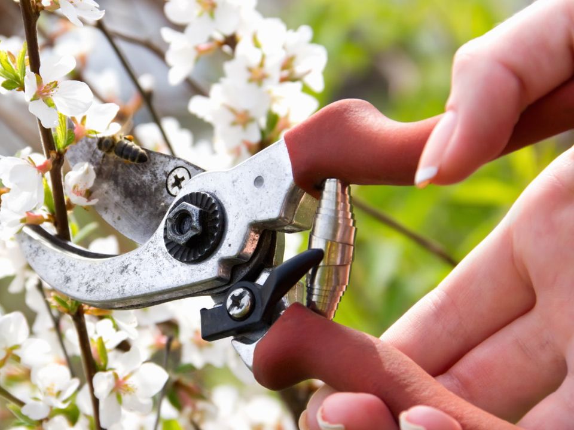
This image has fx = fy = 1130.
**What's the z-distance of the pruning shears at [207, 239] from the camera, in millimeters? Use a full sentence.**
Relative to the camera, the pruning shears at [207, 239] sits at a depth of 363 mm.

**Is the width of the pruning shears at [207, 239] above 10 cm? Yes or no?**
no

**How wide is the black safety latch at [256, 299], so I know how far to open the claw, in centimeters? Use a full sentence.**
A grasp on the black safety latch at [256, 299] requires a jaw opening of about 1.6 cm.

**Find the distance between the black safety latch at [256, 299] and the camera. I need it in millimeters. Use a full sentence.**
Looking through the camera, the black safety latch at [256, 299] is about 350 mm away.

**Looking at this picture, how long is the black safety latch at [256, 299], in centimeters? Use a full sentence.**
The maximum extent of the black safety latch at [256, 299] is roughly 4.6 cm.

